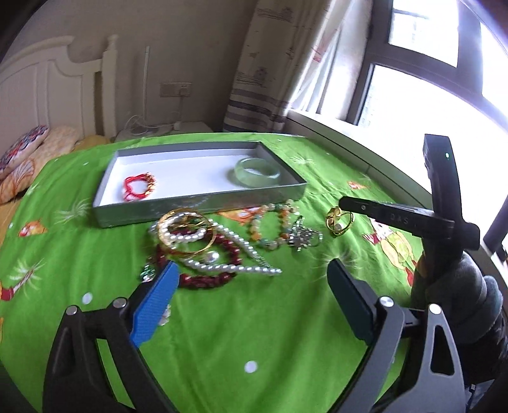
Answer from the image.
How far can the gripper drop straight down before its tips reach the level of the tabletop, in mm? The fingertips are 60 mm off the tabletop.
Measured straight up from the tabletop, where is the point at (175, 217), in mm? Relative to the tabletop, the height of the point at (175, 217) is 17 mm.
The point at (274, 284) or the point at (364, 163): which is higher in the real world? The one that's higher is the point at (364, 163).
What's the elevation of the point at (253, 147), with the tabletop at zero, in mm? Measured up from the tabletop, the point at (253, 147) is at 16 mm.
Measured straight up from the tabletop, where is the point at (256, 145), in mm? The point at (256, 145) is 21 mm above the tabletop.
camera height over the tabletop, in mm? The lens's height over the tabletop is 167 mm.
